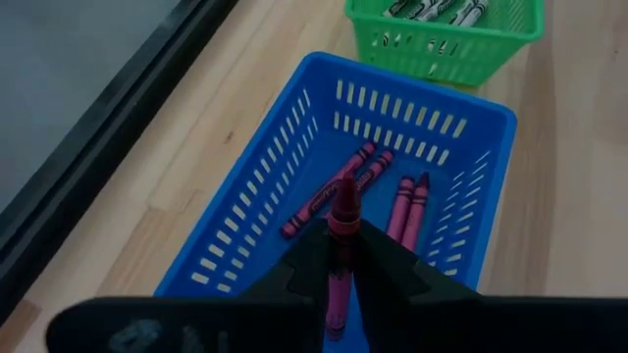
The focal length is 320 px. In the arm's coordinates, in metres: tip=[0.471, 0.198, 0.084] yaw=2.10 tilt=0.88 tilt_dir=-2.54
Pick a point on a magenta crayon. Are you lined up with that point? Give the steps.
Magenta crayon: at (340, 244)
Where the gripper would land if lowered straight down: (345, 234)
Gap right in the image ≈ -0.001 m
Gap up in the image ≈ -0.008 m
Image right, in the arm's axes = (cos(yaw), sin(yaw)) = (cos(2.10), sin(2.10)) = (-0.505, 0.863)
Image up, in the arm's axes = (-sin(yaw), cos(yaw)) = (-0.863, -0.505)
Move = gap right · image right + gap up · image up = -0.001 · (-0.505, 0.863) + (-0.008) · (-0.863, -0.505) = (0.007, 0.003) m
New position = tip + move = (0.471, 0.198) + (0.007, 0.003) = (0.478, 0.201) m
Length of the move = √(0.007² + 0.003²) = 0.008 m
Lined up (within 0.02 m)? 0.008 < 0.02, so yes
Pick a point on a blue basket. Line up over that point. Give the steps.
Blue basket: at (481, 123)
Where the gripper would land if lowered straight down: (345, 234)
Gap right in the image ≈ 0.072 m
Gap up in the image ≈ 0.066 m
Image right, in the arm's axes = (cos(yaw), sin(yaw)) = (cos(2.10), sin(2.10)) = (-0.505, 0.863)
Image up, in the arm's axes = (-sin(yaw), cos(yaw)) = (-0.863, -0.505)
Move = gap right · image right + gap up · image up = 0.072 · (-0.505, 0.863) + 0.066 · (-0.863, -0.505) = (-0.093, 0.029) m
New position = tip + move = (0.471, 0.198) + (-0.093, 0.029) = (0.378, 0.227) m
Length of the move = √((-0.093)² + 0.029²) = 0.097 m
Lined up already (within 0.02 m)? 0.097 ≥ 0.02, so no
